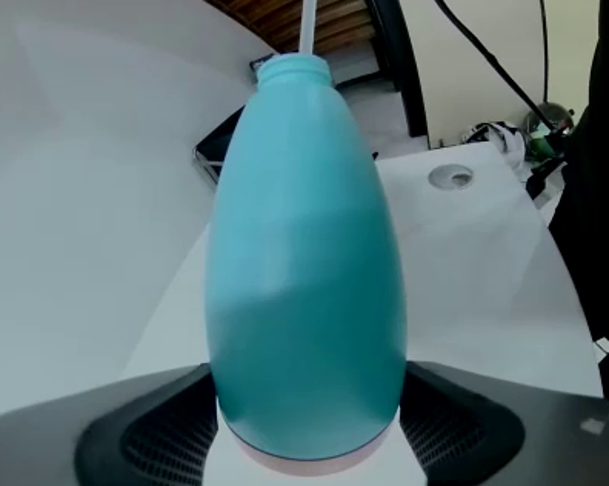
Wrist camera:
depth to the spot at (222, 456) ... 18.1 cm
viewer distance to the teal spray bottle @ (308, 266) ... 5.7 cm
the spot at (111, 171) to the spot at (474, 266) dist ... 131.9 cm
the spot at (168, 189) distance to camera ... 116.0 cm
